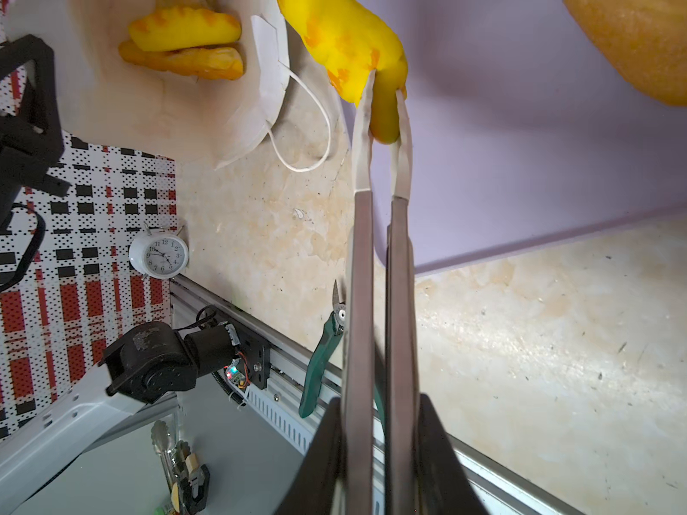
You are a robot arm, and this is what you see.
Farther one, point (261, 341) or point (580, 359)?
point (261, 341)
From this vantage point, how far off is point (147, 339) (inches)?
roughly 15 inches
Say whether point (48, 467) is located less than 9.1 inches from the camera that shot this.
no
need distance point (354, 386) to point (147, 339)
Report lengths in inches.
roughly 15 inches
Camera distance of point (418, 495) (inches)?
roughly 3 inches
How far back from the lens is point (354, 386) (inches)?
roughly 3 inches
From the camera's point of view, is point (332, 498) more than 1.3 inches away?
yes
